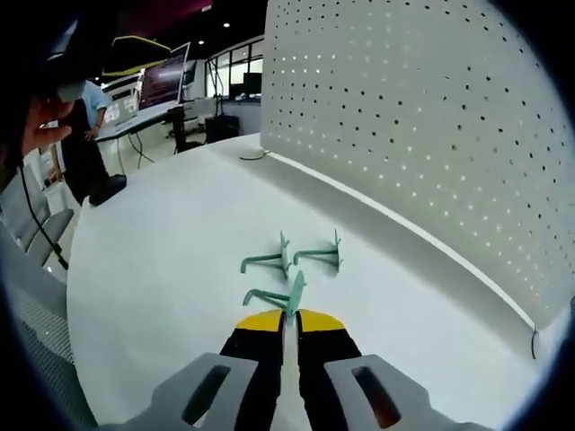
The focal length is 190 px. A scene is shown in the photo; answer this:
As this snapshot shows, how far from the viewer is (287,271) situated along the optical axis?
0.527 feet

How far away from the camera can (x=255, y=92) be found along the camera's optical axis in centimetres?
218.6

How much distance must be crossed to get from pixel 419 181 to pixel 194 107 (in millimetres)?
4962

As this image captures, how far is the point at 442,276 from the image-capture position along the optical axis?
16.3 cm

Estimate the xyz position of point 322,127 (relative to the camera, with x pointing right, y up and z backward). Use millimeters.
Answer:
(50, 145, -263)

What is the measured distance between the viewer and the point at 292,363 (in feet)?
0.34

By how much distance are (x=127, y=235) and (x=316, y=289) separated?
0.24 m

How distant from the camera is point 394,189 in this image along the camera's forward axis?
0.735ft

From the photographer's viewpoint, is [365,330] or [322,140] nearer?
[365,330]

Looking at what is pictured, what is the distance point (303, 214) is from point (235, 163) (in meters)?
0.19

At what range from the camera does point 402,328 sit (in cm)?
12.2

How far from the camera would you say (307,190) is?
0.918ft

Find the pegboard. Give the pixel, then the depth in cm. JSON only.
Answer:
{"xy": [431, 135], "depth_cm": 15.5}

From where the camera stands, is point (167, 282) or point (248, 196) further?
point (248, 196)

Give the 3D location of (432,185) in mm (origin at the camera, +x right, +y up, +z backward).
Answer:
(172, 45, -180)

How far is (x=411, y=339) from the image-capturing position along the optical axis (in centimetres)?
11.3

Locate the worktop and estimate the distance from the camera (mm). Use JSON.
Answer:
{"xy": [162, 269], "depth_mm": 152}

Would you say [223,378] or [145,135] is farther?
[145,135]

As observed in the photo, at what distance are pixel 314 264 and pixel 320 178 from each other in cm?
18.0
